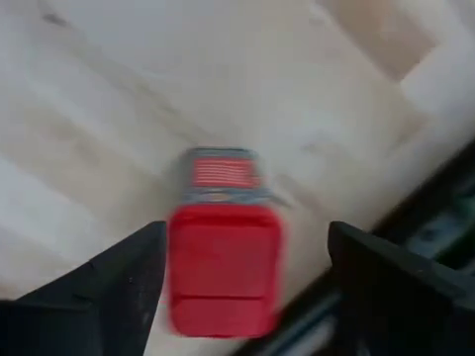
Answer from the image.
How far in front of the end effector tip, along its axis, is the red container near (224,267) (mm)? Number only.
14

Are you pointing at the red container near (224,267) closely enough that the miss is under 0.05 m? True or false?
true

